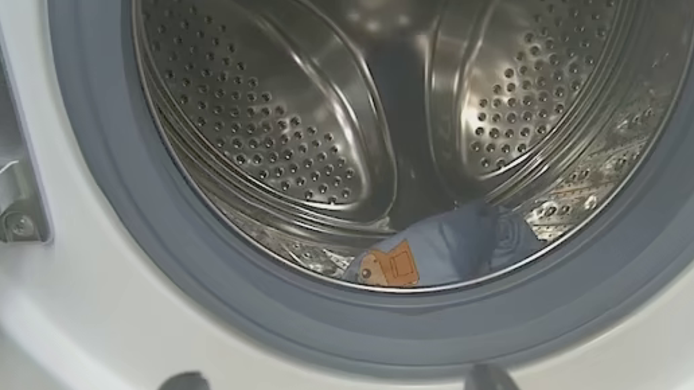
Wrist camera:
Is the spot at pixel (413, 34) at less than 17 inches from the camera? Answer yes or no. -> No
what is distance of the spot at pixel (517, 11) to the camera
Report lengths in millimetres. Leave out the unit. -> 650
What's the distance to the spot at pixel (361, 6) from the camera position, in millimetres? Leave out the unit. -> 634
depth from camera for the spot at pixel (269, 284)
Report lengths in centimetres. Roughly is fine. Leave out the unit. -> 35
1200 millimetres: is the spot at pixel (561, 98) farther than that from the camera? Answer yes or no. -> No
